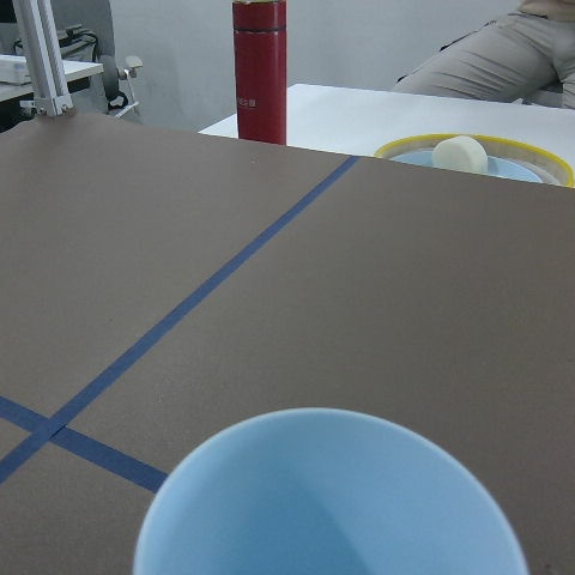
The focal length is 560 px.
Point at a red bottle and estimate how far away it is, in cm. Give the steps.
Position in the image: (261, 70)
Edge pixels: (235, 72), (286, 72)
Span in the image = 286 − 235 = 51 px
Real span ≈ 6.2 cm
Distance = focal length × real span / span in the image = 560 × 6.2 / 51 = 68.1 cm
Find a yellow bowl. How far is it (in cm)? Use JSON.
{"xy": [537, 159], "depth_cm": 66.3}
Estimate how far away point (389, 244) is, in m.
0.397
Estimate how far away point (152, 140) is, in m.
0.613
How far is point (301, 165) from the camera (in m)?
0.534
